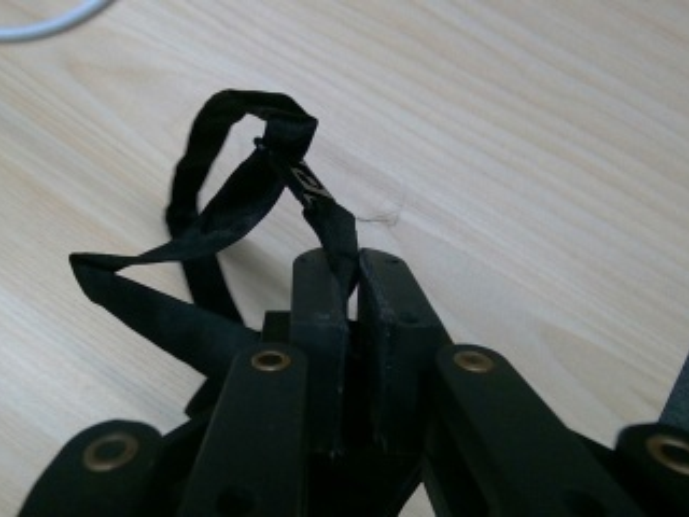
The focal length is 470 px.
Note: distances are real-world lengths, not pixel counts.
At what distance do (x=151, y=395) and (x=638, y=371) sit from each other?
0.197m

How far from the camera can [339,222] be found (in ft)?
0.404

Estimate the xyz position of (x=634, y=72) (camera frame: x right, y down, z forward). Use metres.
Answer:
(0.137, -0.089, 0.233)

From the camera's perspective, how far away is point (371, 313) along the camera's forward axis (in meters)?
0.088

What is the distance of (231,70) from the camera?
0.212 meters

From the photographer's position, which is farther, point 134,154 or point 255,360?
point 134,154

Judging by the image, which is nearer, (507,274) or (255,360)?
(255,360)

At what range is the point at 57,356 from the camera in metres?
0.177

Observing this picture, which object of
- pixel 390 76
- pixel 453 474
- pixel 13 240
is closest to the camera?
pixel 453 474

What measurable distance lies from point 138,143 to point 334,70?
0.095m

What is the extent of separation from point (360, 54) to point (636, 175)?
136 millimetres

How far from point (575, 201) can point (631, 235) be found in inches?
1.08

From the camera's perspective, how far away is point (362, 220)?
0.202 m

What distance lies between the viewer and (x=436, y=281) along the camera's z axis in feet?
0.655

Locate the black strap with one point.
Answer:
(227,205)

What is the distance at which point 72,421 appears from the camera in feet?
0.569

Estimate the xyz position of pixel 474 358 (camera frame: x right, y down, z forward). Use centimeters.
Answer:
(2.0, 1.6, 7.6)

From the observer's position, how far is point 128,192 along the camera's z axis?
194mm
